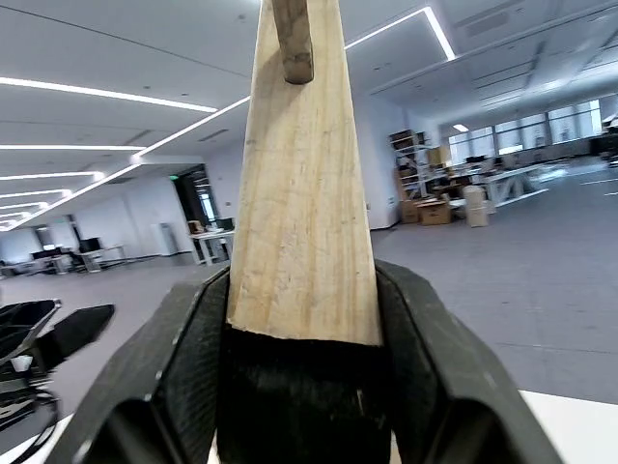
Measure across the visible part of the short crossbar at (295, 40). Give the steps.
Actual size ≈ 1.1 cm
Endpoints: (279, 43), (311, 39)
Size in the image = √((311 − 279)² + (43 − 39)²) = 32 px
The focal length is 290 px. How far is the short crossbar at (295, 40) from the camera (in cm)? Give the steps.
Depth = focal length × actual size / size in the image = 290 × 1.1 / 32 = 10.0 cm
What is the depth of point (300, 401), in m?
0.070
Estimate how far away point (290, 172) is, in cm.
9.6
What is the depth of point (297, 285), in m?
0.079
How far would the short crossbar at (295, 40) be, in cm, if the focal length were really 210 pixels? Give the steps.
Depth = focal length × actual size / size in the image = 210 × 1.1 / 32 = 7.2 cm
